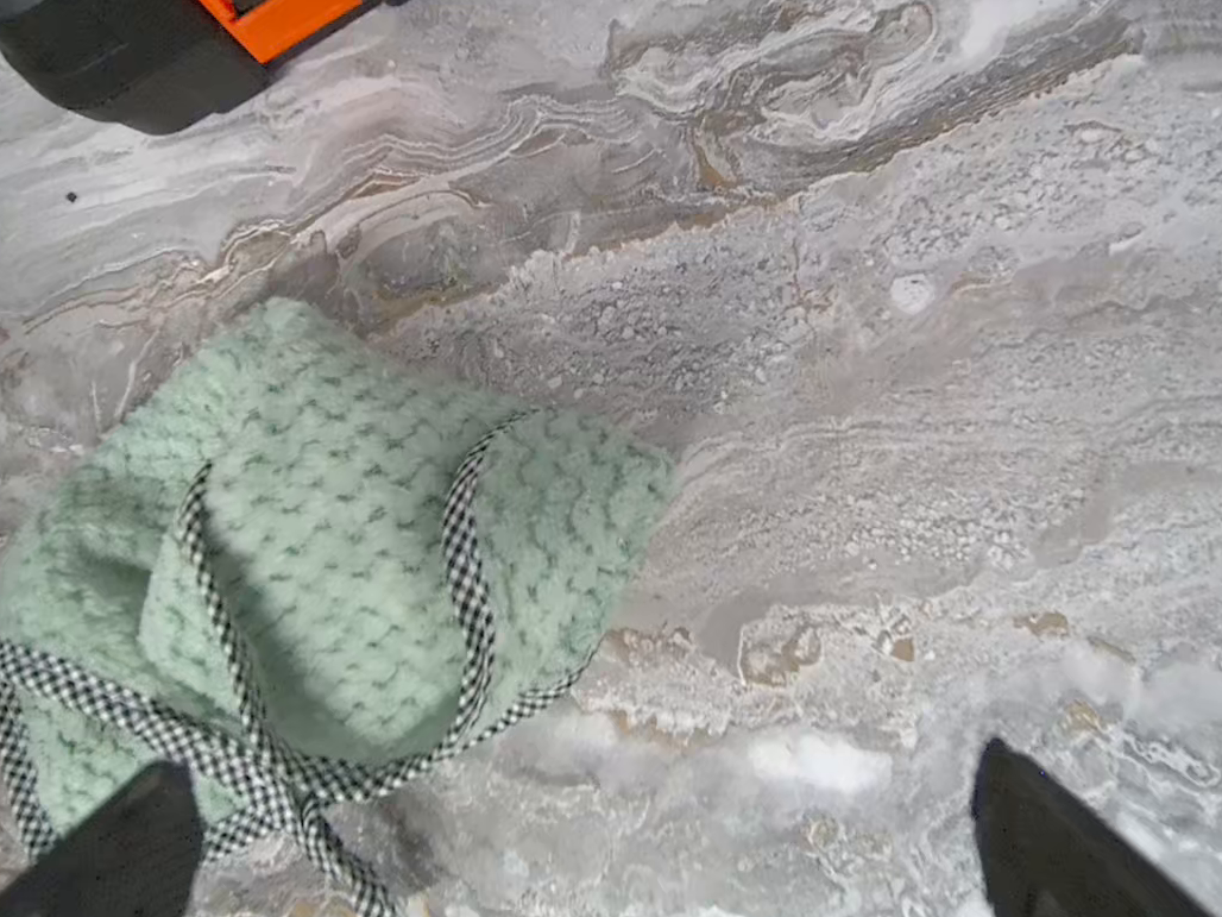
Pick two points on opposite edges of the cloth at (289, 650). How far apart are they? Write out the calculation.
Real span ≈ 13.1 cm
Opposite edges: (210, 855), (399, 370)
Span in the image = sqrt((399 - 210)^2 + (855 - 370)^2) = 521 px
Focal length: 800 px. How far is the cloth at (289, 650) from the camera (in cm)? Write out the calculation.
Depth = focal length * real span / span in the image = 800 * 13.1 / 521 = 20.1 cm
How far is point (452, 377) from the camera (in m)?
0.23
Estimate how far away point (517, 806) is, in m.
0.20
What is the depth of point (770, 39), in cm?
23.5
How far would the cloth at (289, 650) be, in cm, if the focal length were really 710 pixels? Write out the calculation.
Depth = focal length * real span / span in the image = 710 * 13.1 / 521 = 17.9 cm
